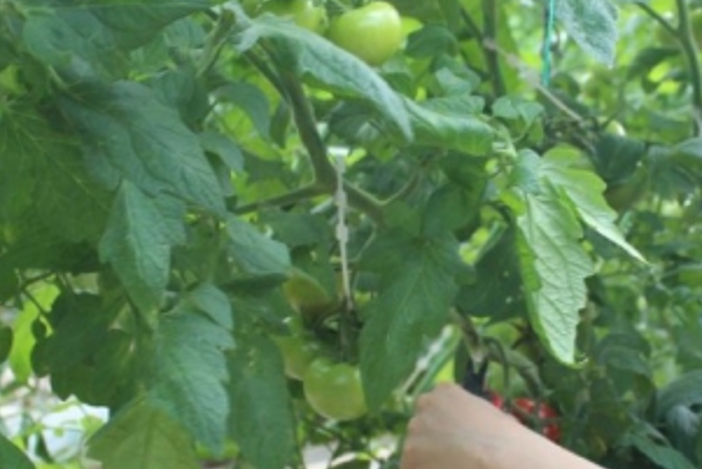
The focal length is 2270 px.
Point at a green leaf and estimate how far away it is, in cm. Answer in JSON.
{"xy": [406, 304], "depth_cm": 172.5}
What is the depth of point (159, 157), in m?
1.501
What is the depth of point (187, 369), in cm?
151.8
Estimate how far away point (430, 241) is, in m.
1.753
